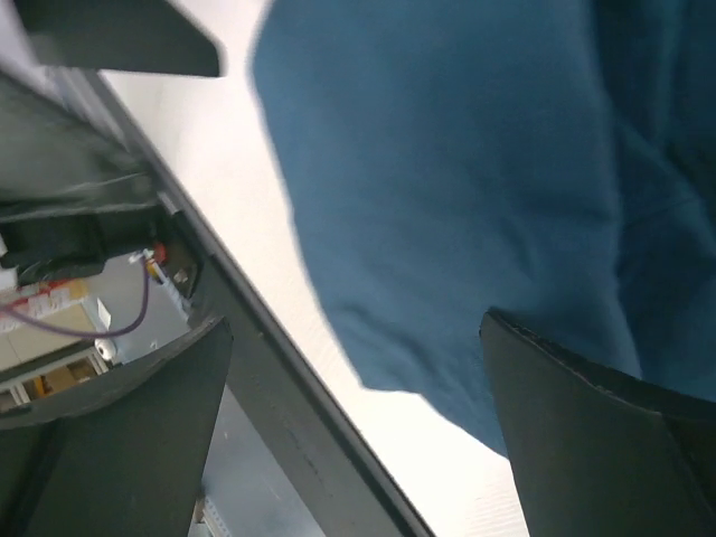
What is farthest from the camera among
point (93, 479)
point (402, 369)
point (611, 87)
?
point (402, 369)

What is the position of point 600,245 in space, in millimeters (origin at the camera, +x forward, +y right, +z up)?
(183, 101, 10)

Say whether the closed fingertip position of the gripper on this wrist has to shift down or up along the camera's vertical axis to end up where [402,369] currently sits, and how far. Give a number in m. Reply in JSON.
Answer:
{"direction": "down", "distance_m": 0.045}

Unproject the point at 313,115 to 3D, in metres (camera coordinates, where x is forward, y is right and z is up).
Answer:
(0.261, -0.028, 0.093)

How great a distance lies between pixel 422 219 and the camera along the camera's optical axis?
23.6 centimetres

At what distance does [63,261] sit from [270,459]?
0.299 metres

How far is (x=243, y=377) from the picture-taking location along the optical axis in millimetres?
467

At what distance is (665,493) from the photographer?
62 mm

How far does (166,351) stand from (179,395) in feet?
0.039

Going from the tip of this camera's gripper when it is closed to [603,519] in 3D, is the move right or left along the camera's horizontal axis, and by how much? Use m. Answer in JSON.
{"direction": "right", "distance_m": 0.045}

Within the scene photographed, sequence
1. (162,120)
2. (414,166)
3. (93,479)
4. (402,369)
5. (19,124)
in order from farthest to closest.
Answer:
(162,120), (402,369), (414,166), (19,124), (93,479)

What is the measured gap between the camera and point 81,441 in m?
0.069

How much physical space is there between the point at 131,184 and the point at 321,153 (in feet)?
0.561

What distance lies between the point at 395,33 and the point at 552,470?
199mm

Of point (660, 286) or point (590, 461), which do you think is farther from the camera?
point (660, 286)

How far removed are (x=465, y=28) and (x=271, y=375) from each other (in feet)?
1.130

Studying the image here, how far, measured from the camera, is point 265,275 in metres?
0.380

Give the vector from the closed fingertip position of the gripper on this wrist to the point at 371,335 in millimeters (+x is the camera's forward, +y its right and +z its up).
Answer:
(132, 9, -24)

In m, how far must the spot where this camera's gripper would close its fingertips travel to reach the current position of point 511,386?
0.054

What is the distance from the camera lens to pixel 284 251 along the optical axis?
35.0 cm

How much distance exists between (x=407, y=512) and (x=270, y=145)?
312 millimetres

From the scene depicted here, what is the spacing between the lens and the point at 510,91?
7.33 inches

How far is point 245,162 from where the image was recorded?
13.59 inches

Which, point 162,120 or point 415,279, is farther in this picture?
point 162,120

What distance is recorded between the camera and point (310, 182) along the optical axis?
0.282 m

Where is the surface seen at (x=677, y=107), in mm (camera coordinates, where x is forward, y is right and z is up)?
(157, 115, 59)

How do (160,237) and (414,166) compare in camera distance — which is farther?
(160,237)
